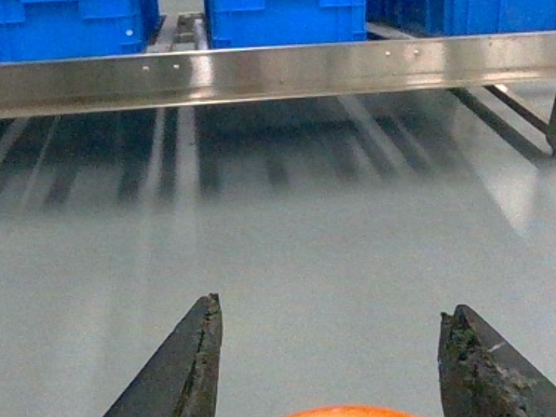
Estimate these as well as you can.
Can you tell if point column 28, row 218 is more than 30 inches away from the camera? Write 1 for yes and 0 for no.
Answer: 1
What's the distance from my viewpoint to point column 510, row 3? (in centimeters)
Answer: That's 118.6 centimeters.
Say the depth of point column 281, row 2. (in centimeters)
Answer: The depth is 115.0 centimeters.
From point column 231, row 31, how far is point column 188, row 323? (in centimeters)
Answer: Approximately 113.5 centimeters.
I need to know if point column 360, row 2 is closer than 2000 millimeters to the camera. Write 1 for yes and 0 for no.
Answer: 1
